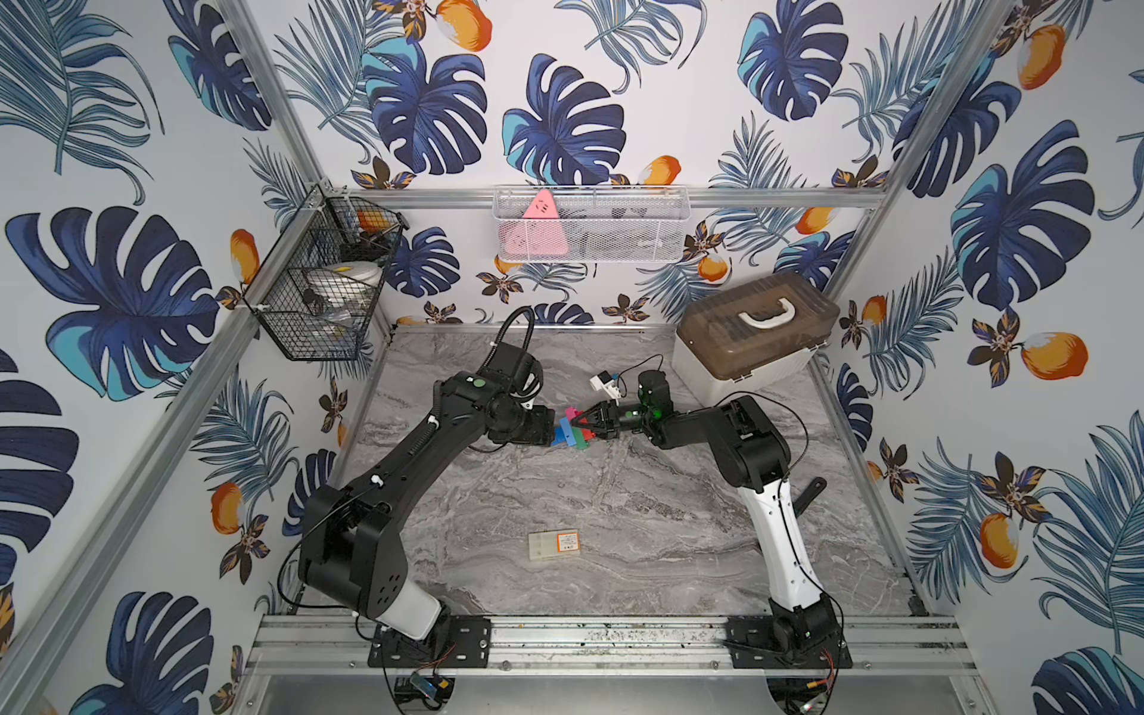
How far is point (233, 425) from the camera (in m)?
0.72
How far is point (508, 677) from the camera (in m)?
0.74
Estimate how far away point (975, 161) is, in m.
0.76
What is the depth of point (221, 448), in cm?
70.3
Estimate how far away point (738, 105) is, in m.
0.82
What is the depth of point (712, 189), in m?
0.96
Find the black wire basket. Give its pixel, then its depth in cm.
(315, 291), 84.3 cm
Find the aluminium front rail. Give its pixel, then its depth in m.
(283, 644), 0.778 m
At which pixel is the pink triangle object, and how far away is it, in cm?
(541, 231), 91.9 cm
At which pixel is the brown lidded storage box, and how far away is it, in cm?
(780, 317), 96.7 cm
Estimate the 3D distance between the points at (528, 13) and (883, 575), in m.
1.17
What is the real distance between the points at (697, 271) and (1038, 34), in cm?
65.1
